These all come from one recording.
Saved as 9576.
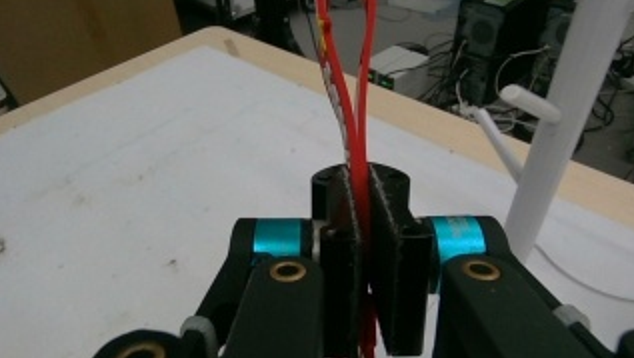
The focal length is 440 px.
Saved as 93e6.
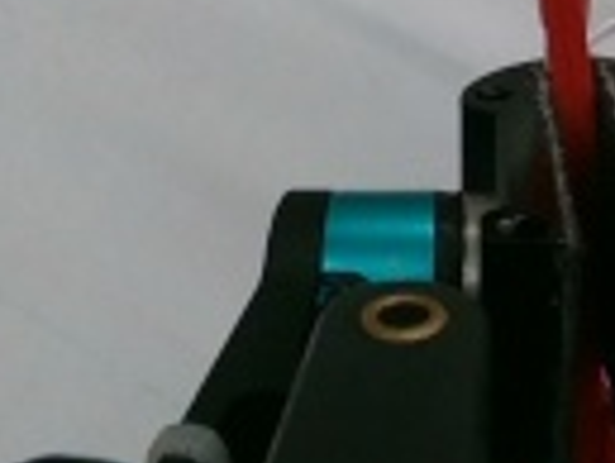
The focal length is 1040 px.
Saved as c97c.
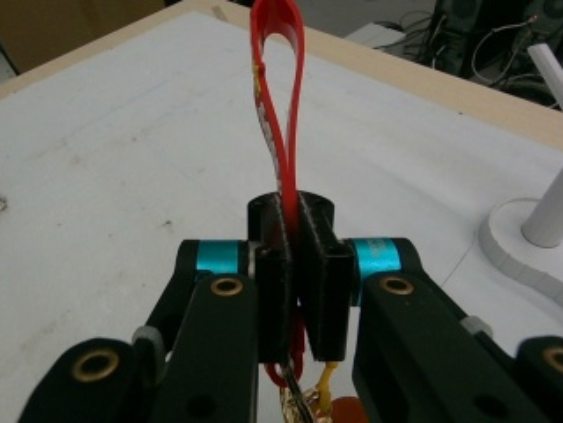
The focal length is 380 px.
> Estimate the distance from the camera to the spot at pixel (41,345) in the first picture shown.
0.280 meters.
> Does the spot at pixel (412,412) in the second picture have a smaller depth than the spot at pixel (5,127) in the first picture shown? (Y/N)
Y.
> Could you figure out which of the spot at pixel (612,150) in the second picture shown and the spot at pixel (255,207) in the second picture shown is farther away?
The spot at pixel (255,207) in the second picture shown.
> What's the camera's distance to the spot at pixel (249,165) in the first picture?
0.406 meters.
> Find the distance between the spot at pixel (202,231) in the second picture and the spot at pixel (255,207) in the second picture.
0.013 meters.
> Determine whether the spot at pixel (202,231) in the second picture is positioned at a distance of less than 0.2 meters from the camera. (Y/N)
N.
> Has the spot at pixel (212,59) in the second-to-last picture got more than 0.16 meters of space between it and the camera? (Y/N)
Y.
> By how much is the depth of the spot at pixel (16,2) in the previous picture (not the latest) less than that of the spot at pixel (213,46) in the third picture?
0.164 meters.
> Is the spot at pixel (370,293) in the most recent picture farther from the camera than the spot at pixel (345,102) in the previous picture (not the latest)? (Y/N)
N.
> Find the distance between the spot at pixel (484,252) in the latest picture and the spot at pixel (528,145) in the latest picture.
0.117 meters.
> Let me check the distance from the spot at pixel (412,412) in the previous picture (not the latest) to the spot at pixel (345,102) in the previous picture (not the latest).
0.191 meters.
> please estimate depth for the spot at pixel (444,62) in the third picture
1.473 meters.
